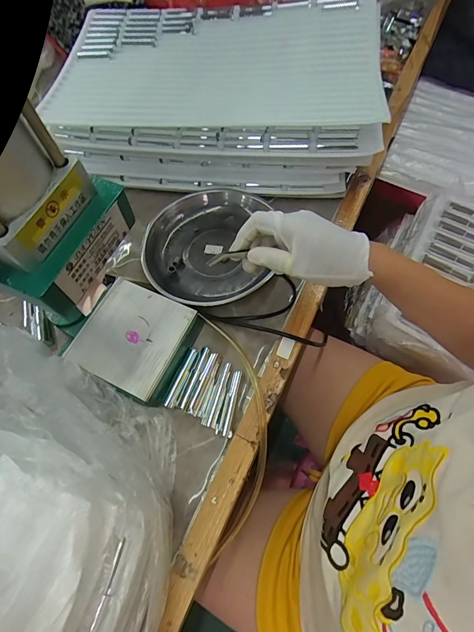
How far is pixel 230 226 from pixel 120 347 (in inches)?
9.86

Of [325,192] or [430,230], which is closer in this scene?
[325,192]

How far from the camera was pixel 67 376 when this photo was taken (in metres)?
0.40

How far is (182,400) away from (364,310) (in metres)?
0.40

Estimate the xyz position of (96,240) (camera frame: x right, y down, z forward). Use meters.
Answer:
(-0.094, -0.050, 0.228)

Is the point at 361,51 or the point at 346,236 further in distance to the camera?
the point at 361,51

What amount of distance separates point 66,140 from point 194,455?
0.49m

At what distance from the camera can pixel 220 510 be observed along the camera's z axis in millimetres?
364

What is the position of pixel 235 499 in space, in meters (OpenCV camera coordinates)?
(-0.002, 0.189, 0.368)

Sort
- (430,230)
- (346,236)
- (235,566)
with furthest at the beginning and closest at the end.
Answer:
(430,230) > (235,566) > (346,236)

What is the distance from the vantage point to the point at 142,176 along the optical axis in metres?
0.56

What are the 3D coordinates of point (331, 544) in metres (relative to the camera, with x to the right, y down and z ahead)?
(0.095, 0.231, 0.363)

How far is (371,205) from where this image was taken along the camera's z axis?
0.86 metres

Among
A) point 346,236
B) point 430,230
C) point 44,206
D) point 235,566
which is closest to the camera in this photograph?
point 44,206

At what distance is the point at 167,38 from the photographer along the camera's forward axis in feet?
1.93

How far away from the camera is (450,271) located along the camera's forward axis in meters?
0.59

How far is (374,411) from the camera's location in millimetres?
475

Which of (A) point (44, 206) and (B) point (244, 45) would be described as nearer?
(A) point (44, 206)

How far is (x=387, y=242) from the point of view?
0.77 metres

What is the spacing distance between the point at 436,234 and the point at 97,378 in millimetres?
595

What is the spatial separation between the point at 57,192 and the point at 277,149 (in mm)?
355

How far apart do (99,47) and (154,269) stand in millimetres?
409

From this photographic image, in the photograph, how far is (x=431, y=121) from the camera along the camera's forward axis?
0.76 m
